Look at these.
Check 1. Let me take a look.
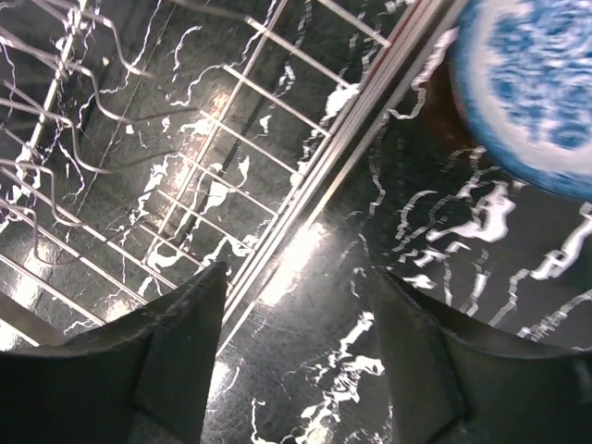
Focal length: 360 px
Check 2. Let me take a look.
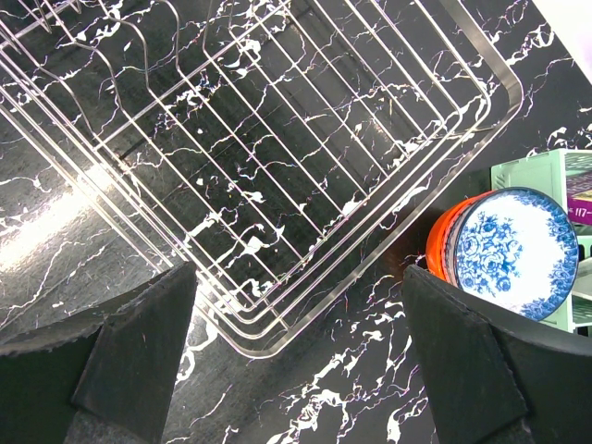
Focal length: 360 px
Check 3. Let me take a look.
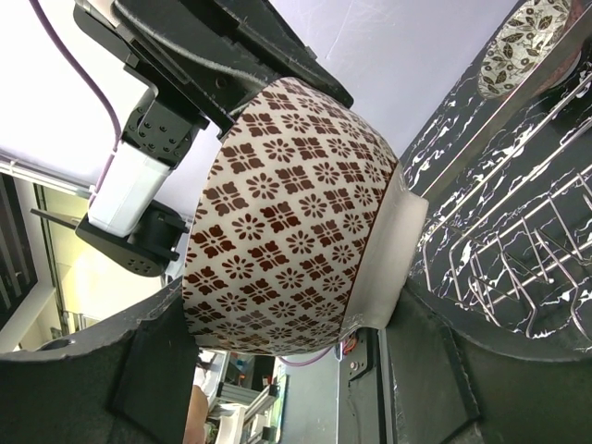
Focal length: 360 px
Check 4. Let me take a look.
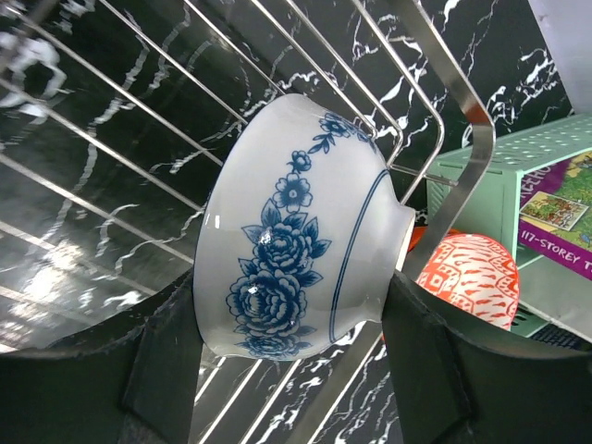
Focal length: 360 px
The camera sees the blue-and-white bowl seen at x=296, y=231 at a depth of eleven centimetres.
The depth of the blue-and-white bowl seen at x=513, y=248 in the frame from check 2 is thirty-five centimetres.
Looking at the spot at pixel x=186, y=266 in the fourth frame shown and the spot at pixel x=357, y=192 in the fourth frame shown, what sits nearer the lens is the spot at pixel x=357, y=192 in the fourth frame shown.
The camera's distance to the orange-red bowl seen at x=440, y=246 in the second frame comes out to thirty-three centimetres.
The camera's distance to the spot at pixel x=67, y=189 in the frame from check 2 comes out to thirty-two centimetres.
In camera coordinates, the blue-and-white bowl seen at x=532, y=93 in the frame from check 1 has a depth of seventeen centimetres.
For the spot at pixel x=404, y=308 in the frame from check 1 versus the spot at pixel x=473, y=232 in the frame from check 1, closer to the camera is the spot at pixel x=404, y=308 in the frame from check 1.
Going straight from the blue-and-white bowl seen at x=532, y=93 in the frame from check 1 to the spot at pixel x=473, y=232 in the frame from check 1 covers ten centimetres.
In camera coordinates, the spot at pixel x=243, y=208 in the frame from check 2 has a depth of thirty-six centimetres.
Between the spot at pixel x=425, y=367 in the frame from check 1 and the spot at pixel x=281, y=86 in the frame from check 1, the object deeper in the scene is the spot at pixel x=281, y=86 in the frame from check 1.
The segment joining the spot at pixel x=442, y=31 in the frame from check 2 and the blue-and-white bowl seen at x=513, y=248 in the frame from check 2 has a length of twenty-five centimetres.
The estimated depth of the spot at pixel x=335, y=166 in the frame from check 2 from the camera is thirty-eight centimetres.
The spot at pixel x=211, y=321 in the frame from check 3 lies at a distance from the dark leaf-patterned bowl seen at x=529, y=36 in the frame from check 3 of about forty-nine centimetres.
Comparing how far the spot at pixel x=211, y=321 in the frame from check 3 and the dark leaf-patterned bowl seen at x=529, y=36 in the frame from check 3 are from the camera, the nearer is the spot at pixel x=211, y=321 in the frame from check 3.
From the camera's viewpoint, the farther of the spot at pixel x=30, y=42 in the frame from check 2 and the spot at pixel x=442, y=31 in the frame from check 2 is the spot at pixel x=442, y=31 in the frame from check 2.
